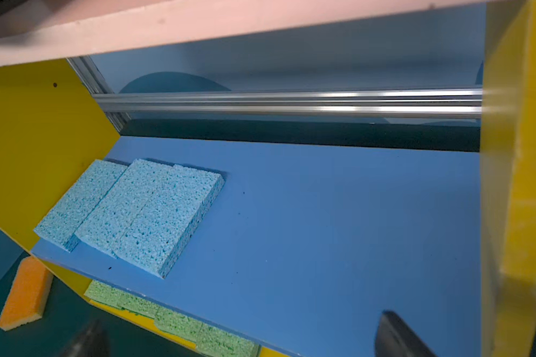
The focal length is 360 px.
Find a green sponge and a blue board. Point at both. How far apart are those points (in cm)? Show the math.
Green sponge: pixel (221, 345), depth ≈ 41.3 cm
Blue board: pixel (336, 235), depth ≈ 32.9 cm
Difference across the image ≈ 17.7 cm
Depth difference = 41.3 − 32.9 = 8.4 cm
Straight-line distance = √(difference across the image² + depth difference²) = √(17.7² + 8.4²) = 19.6 cm
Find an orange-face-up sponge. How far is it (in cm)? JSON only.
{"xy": [31, 286], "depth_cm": 61.9}
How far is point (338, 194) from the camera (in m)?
0.357
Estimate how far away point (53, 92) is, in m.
0.498
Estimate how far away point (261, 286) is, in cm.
32.2
